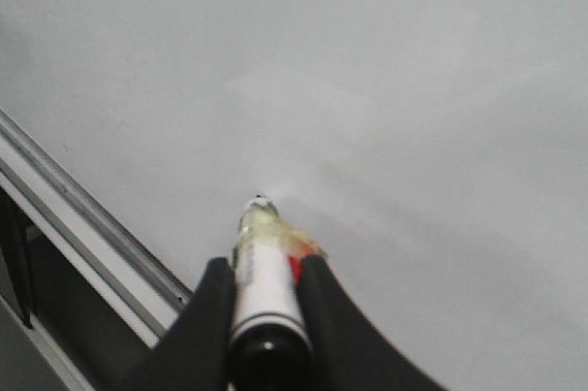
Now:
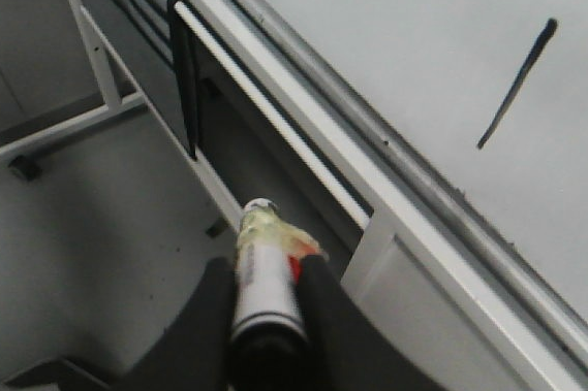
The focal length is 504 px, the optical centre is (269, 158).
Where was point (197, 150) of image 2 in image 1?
[32, 316]
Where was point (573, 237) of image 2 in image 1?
hidden
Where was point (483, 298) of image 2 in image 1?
out of view
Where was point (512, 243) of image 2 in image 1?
hidden
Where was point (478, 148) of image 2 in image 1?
hidden
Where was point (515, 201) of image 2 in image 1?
hidden
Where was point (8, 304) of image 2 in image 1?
out of view
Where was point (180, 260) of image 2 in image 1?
out of view
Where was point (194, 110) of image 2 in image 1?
[24, 275]
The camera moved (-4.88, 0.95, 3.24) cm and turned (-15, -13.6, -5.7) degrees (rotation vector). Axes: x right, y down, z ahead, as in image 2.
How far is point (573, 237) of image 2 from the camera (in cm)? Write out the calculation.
Match in image 1: hidden, so can't triangulate
Depth by eye: about 20.8 cm
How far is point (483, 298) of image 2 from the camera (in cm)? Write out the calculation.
Match in image 1: out of view, so can't triangulate
Depth by eye: about 28.0 cm
